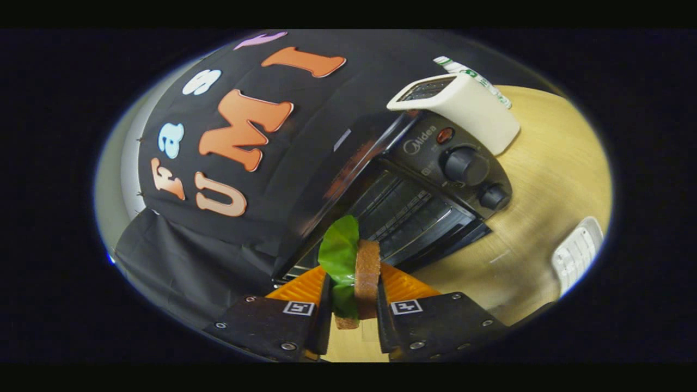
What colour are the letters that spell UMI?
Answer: Orange
Answer this for the image: the point at (301, 188) closer to the camera than the point at (300, 86)?
Answer: No.
Depth-wise, the point at (344, 101) or the point at (351, 266): which comes first?
Answer: Of the point at (351, 266) and the point at (344, 101), the one nearer the lens is the point at (351, 266).
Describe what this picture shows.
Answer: A gripper holds a piece of bread with green leaves in front of a black Midea toaster oven on a wooden table, with a black backdrop decorated with colourful letters.
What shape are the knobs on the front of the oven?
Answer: Round
Which object lies further away from the lens, the sandwich located at (362, 267) or the point at (487, 279)?
Answer: In this photo, of the sandwich located at (362, 267) and the point at (487, 279), the more distant one is the point at (487, 279).
